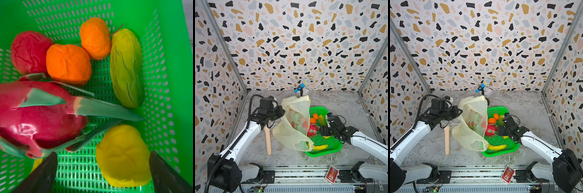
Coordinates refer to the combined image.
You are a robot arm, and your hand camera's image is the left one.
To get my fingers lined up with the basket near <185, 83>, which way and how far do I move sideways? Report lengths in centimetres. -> Best guess: 7.2 centimetres right.
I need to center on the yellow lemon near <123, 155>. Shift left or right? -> It's right for the yellow lemon near <123, 155>.
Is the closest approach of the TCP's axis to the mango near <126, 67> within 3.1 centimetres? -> No
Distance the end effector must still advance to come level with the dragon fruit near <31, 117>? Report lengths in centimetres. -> About 3.1 centimetres along the axis.
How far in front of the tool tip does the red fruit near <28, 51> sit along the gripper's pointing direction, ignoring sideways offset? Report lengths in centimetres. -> 11.2 centimetres or so.
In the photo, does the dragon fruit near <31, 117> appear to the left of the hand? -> Yes
